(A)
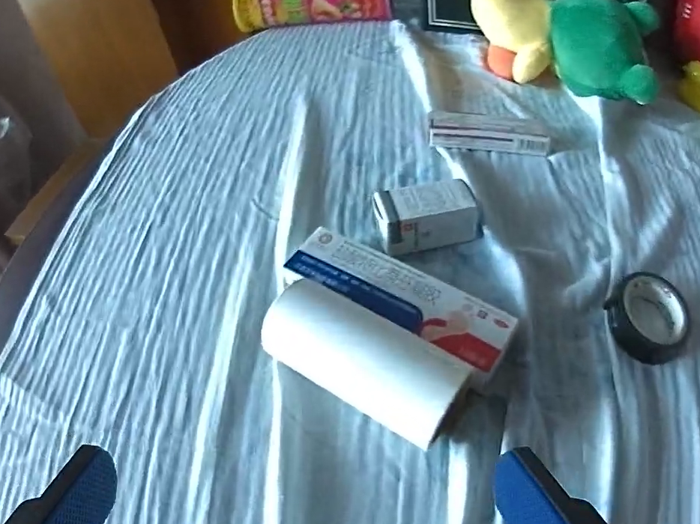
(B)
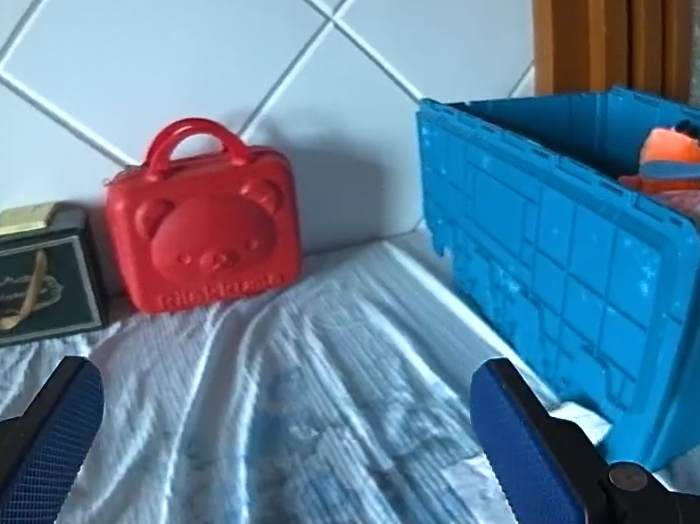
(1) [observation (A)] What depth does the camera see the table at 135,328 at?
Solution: The image puts the table at 135,328 at a depth of 28.5 cm.
